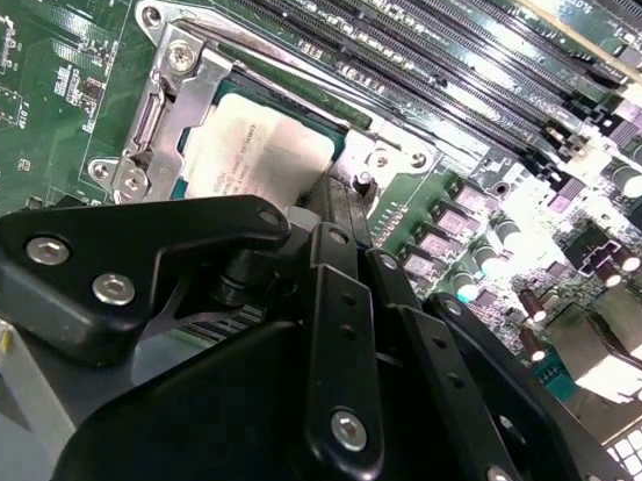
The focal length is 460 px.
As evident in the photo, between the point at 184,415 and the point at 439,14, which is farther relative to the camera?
the point at 439,14

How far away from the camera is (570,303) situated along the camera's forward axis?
0.192 m

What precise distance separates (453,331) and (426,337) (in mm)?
23

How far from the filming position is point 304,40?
13.5 cm

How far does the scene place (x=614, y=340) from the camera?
176 mm

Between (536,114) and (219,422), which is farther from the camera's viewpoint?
(536,114)

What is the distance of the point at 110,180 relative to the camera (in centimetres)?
16.0

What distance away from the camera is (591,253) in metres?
0.166

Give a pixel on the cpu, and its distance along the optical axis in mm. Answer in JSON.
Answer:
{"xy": [246, 152], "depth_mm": 148}

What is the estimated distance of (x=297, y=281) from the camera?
0.101m

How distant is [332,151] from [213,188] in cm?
4.2

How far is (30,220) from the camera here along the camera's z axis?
0.238 ft

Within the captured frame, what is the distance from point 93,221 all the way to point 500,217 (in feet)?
0.460

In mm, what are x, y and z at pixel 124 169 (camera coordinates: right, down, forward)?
(-67, -24, 154)

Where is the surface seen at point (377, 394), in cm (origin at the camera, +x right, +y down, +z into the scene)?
(0.9, 2.4, 7.2)

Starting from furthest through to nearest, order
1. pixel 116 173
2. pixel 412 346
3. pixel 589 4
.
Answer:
pixel 116 173, pixel 589 4, pixel 412 346

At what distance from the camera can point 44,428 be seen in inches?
2.50

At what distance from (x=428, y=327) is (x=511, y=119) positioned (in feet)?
0.278
